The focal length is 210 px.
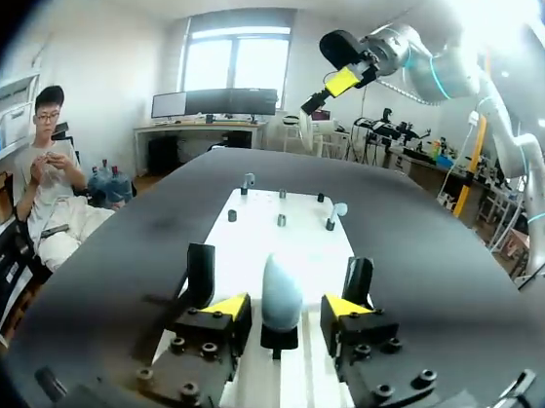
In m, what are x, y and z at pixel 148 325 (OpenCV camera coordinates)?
(-0.096, 0.089, 0.114)

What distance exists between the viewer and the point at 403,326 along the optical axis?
0.400 ft

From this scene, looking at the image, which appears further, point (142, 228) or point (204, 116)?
point (204, 116)

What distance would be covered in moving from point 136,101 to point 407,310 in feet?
9.758

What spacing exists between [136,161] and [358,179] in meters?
2.732

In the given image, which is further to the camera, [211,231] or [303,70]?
[303,70]

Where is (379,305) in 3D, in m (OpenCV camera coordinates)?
(0.093, 0.088, 0.145)

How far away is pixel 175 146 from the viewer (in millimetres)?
2539

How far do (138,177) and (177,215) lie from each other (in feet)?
8.903

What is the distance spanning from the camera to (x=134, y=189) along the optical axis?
177.5 cm

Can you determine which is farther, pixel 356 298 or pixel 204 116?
pixel 204 116

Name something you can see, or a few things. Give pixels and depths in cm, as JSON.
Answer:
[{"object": "case", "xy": [281, 291], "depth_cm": 8.6}]

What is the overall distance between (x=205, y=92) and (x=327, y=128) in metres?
1.669

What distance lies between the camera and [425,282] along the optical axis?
0.543 ft

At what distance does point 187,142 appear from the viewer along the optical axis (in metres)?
2.513

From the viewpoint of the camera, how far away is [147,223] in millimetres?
236

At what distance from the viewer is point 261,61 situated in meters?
2.280

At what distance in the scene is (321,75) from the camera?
7.252 ft
